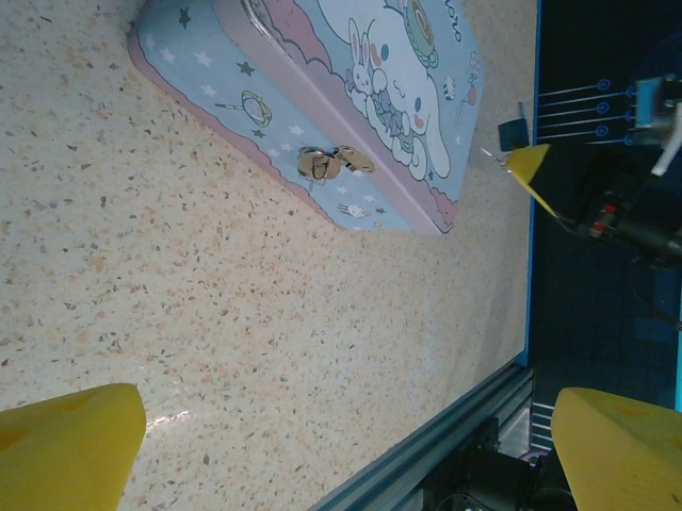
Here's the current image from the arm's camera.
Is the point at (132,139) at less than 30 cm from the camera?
Yep

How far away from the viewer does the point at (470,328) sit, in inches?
18.9 in

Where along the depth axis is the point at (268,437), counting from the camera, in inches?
9.3 in

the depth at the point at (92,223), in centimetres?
15.9 cm

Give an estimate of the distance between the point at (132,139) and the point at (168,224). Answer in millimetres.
38 mm

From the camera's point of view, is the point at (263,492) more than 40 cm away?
Nope

